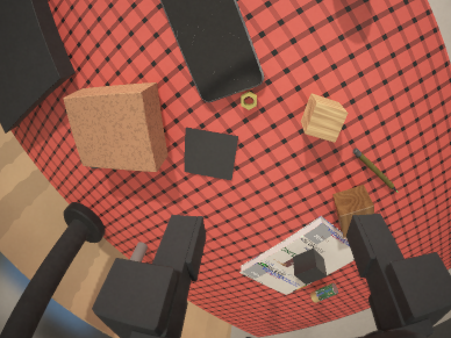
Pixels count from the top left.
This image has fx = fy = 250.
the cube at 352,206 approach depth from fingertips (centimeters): 14.2
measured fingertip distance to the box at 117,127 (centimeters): 21.4
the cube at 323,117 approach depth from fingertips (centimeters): 14.1
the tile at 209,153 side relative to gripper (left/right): left
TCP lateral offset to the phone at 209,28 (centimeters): left by 5.6
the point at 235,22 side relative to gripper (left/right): left
